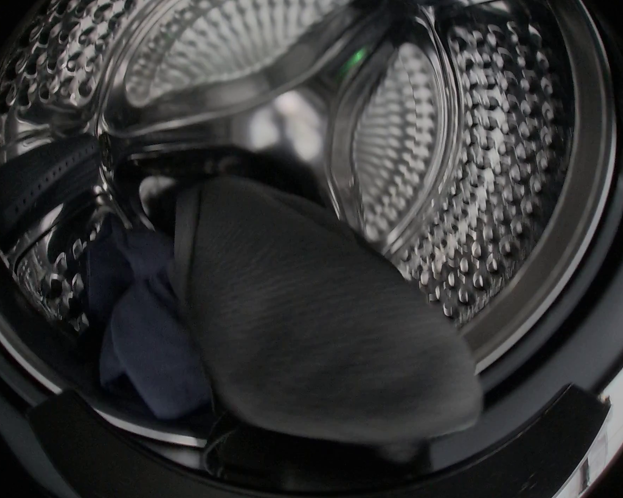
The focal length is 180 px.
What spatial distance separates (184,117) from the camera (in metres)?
0.141

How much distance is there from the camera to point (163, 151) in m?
0.158

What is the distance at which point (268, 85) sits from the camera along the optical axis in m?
0.132

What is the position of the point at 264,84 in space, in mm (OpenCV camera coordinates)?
(-45, -153, 131)

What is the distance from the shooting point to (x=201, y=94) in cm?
12.9

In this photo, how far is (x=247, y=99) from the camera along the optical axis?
0.139 metres

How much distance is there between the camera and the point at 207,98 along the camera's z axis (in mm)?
133

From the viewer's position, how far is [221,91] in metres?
0.130

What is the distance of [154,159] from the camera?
16.1 centimetres

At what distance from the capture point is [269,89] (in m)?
0.135
